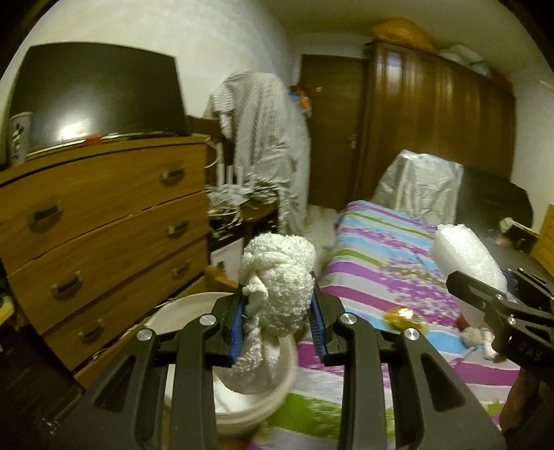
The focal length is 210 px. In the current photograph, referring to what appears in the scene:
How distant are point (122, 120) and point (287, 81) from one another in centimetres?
225.5

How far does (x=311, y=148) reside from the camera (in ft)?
8.37

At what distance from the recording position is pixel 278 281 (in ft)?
0.29

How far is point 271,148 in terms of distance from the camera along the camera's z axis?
51.45 inches

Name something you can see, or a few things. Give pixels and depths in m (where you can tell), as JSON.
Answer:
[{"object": "striped bedspread", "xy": [381, 263], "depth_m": 0.608}, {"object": "dark screen", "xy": [97, 97]}, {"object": "draped chair", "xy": [263, 138], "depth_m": 1.283}, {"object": "crumpled white foam wad", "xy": [280, 284], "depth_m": 0.088}, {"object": "gold wrapper", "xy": [402, 317], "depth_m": 0.356}, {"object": "white bucket", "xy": [194, 305], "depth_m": 0.365}]

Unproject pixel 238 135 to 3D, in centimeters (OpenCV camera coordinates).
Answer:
(-26.3, -61.1, 126.9)

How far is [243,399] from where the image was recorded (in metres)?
0.26

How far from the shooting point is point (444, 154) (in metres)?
1.58

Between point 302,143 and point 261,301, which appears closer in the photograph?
point 261,301

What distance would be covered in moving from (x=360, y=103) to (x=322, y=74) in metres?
0.62

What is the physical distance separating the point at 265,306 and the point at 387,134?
2.21m

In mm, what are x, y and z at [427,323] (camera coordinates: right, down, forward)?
(349, 221, 376)

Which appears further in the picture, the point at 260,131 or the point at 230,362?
the point at 260,131

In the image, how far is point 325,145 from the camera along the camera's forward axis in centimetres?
248.6

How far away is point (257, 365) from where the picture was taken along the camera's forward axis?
88 mm

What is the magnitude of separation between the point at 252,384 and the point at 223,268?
0.98 m

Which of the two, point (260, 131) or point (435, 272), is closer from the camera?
point (435, 272)

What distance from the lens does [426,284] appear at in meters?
0.52
